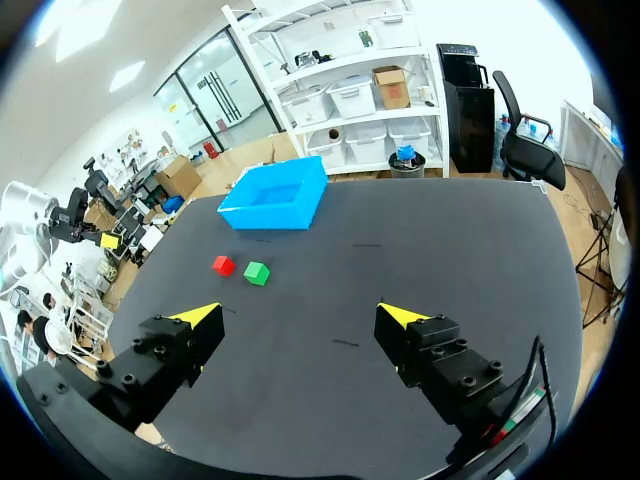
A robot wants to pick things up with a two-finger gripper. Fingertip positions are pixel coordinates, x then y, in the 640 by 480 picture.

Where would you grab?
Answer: [[248, 293], [270, 259]]

